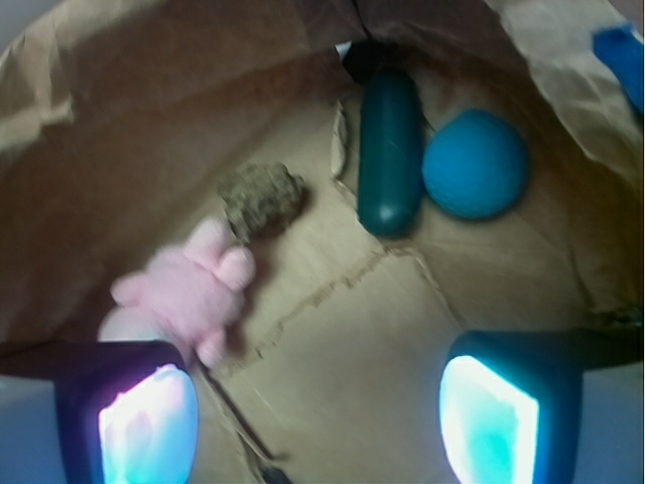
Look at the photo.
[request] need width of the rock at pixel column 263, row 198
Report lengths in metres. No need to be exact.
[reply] around 0.03 m
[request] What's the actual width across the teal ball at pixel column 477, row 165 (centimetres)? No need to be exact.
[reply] around 4 cm
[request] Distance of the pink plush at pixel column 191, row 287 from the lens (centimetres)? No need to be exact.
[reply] around 13 cm
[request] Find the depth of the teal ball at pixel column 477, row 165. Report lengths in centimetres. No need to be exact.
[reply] around 12 cm
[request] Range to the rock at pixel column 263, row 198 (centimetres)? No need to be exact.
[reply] around 14 cm
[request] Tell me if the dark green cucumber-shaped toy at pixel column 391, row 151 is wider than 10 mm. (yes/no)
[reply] yes
